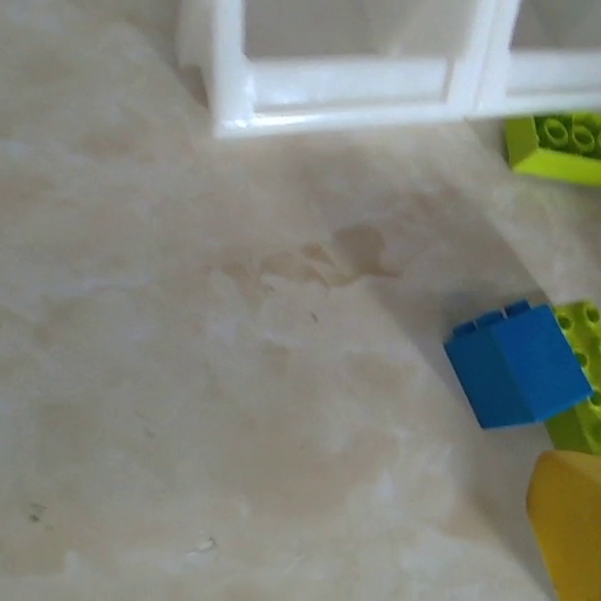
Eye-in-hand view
1. For the blue lego at pixel (519, 371), is its width over 2 cm? Answer yes or no.
Yes
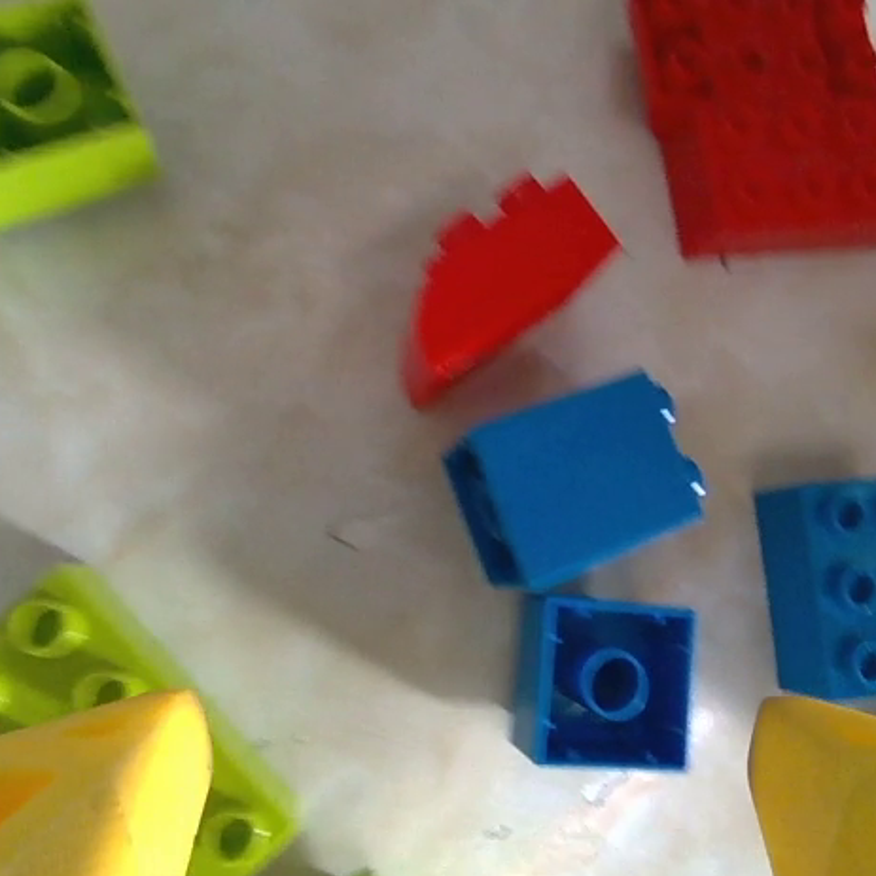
2. For the blue block at pixel (572, 481), is its width over 8 cm? Answer yes or no.
No
